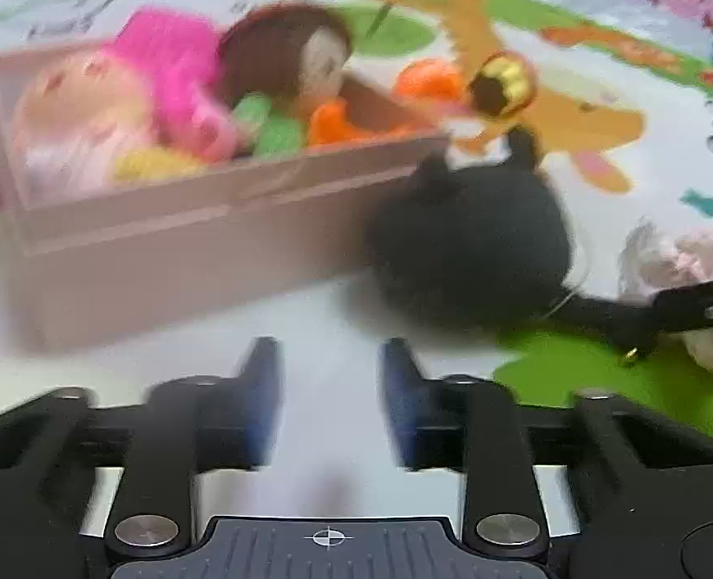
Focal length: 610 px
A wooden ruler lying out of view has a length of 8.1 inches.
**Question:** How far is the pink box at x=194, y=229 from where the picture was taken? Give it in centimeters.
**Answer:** about 22.1 cm

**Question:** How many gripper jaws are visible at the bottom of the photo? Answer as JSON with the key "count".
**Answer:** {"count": 2}

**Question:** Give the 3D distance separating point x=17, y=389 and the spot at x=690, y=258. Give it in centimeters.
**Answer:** about 27.4 cm

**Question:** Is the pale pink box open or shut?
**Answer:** The pale pink box is open.

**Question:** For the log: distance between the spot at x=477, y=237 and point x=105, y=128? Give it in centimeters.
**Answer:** about 16.8 cm

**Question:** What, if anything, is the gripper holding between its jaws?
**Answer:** The gripper is holding nothing.

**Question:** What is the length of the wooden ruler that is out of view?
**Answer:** 8.1 inches

